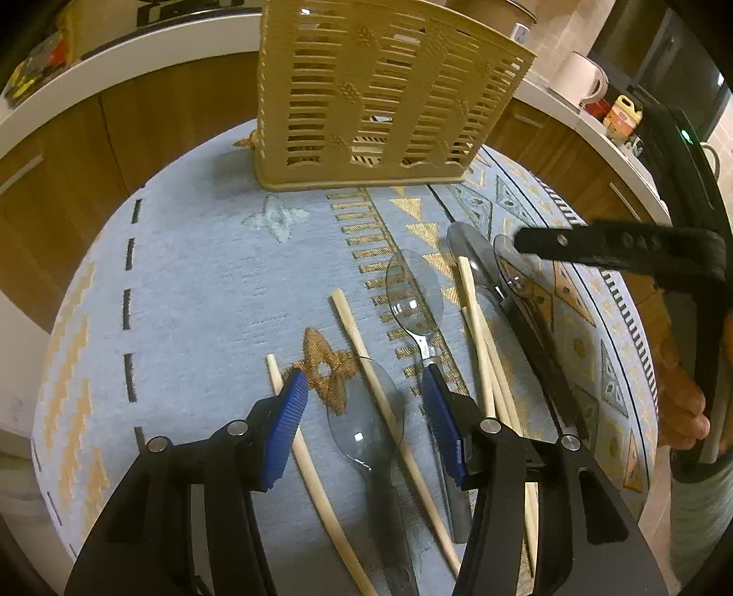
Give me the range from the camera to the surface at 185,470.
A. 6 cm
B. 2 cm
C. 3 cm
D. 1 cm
A. 6 cm
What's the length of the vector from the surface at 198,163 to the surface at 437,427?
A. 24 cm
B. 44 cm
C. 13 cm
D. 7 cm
A. 24 cm
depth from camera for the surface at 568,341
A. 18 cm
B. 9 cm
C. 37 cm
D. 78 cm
A. 18 cm
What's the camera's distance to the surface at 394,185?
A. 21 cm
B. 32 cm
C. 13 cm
A. 21 cm
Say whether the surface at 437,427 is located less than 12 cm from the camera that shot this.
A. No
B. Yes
B. Yes
